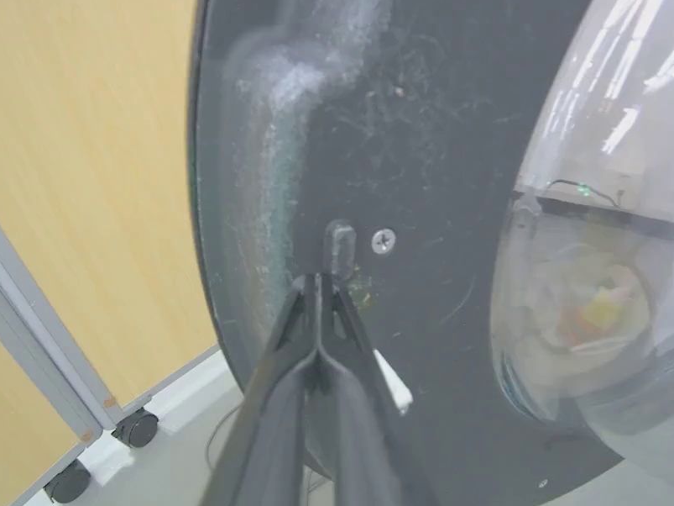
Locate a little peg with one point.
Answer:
(340, 243)

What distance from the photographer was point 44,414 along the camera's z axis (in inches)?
25.64

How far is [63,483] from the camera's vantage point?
680 mm

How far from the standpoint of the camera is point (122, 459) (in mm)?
709

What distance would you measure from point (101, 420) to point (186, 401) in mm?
153

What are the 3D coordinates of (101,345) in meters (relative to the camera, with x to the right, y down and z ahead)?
(-0.403, 0.159, 0.681)

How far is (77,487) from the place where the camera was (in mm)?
686

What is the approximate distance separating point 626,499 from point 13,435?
899 mm

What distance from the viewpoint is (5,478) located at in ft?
2.047

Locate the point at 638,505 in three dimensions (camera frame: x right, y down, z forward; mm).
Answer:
(380, 319, 501)

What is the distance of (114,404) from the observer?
0.734 meters

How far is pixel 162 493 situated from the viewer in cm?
63.6

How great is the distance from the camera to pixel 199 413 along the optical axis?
765mm
